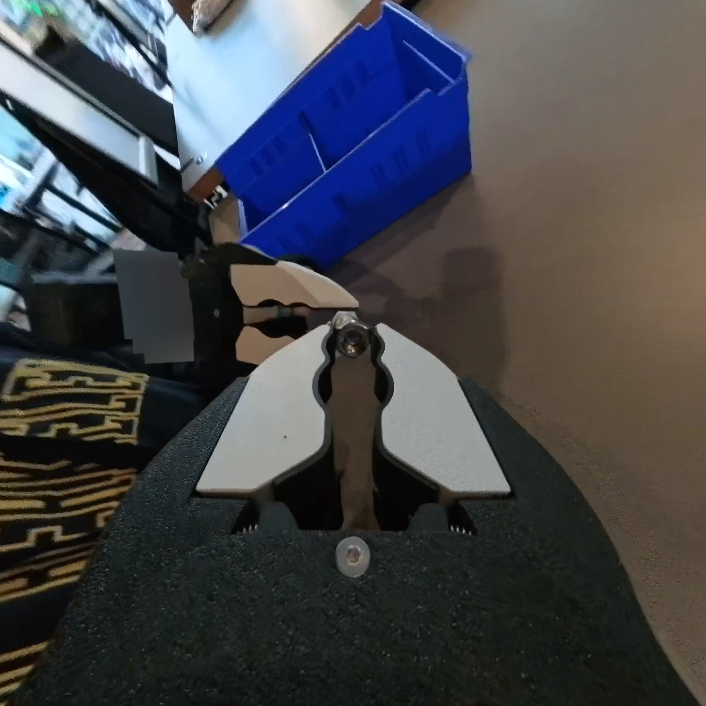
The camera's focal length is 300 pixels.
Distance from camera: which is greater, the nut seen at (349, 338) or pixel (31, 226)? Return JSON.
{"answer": "pixel (31, 226)"}
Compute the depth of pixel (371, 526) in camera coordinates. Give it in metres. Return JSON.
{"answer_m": 0.239}
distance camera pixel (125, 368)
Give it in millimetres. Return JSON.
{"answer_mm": 307}
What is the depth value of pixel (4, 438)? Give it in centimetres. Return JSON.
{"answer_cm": 20.1}
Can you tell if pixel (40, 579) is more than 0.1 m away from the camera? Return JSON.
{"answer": true}
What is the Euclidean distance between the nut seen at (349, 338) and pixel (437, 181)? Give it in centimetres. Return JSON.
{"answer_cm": 26.3}
